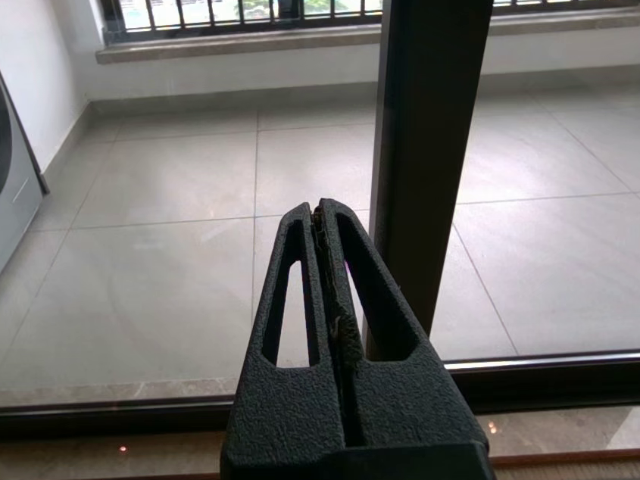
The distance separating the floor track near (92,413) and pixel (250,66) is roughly 4.7 ft.
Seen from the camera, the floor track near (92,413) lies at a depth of 2.9 ft.
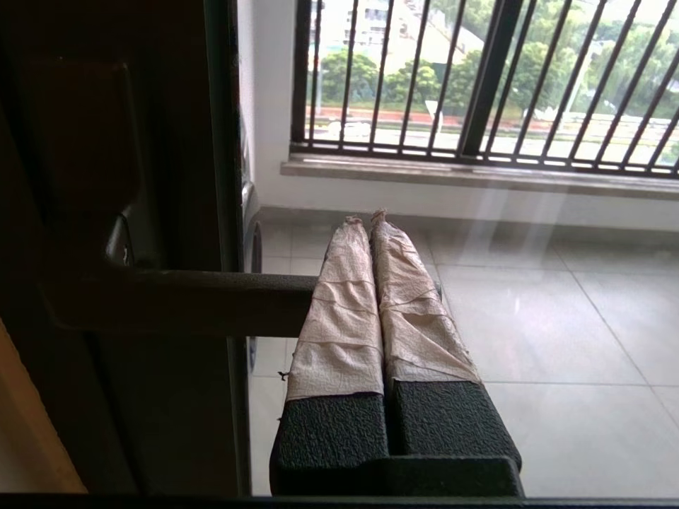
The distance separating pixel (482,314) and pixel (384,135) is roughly 2.8 ft.
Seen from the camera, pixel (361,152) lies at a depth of 6.5 ft.
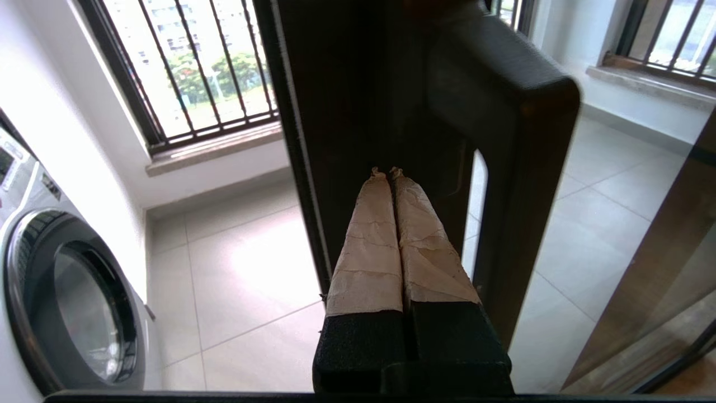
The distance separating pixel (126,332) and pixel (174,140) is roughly 3.4 ft.
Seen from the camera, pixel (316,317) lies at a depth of 4.1 ft.
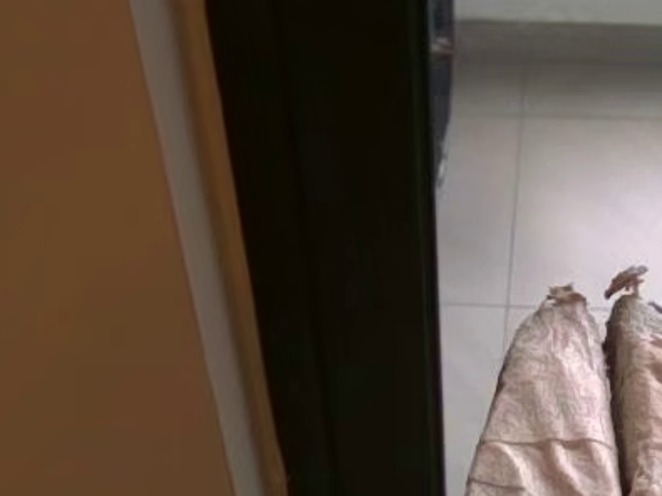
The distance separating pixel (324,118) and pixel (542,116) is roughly 4.3 ft.
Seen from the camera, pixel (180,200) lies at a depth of 1.6 ft.
